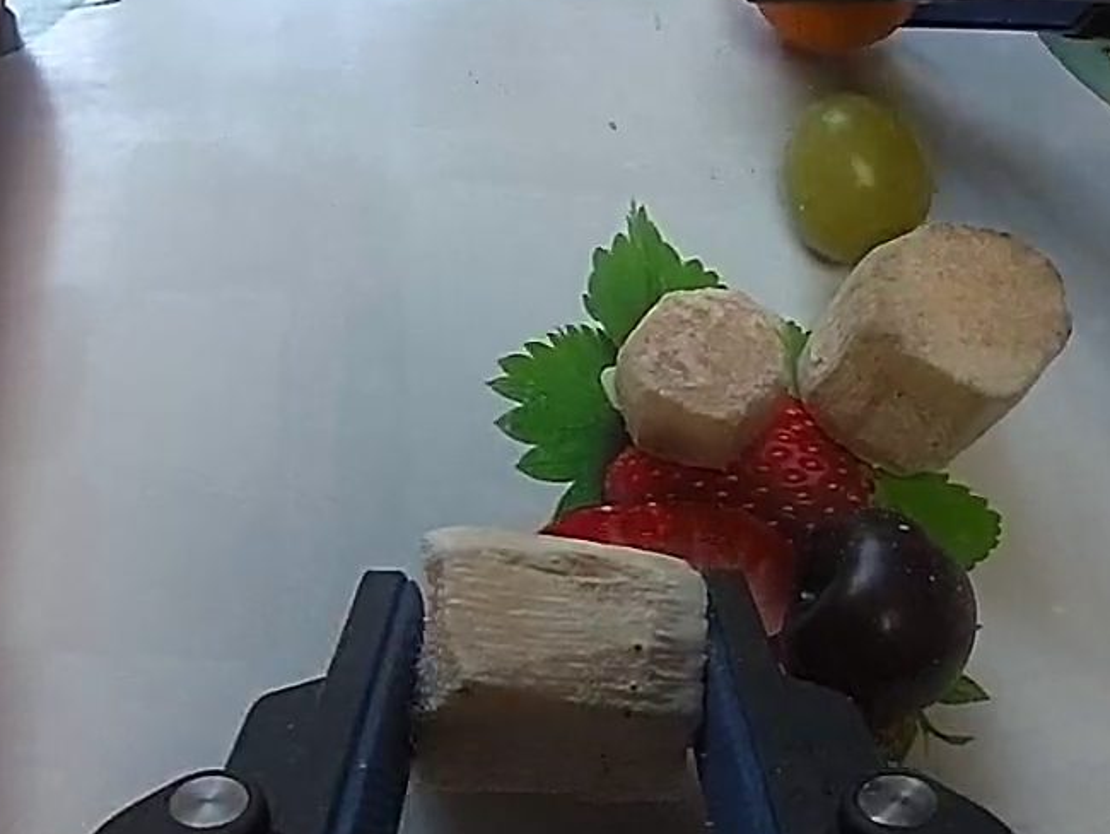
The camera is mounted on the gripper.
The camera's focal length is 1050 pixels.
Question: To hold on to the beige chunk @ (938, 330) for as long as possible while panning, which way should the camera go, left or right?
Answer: Right

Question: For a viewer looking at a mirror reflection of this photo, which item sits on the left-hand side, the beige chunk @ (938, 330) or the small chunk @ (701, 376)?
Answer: The beige chunk

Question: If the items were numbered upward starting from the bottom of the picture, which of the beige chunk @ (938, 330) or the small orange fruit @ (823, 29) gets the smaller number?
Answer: The beige chunk

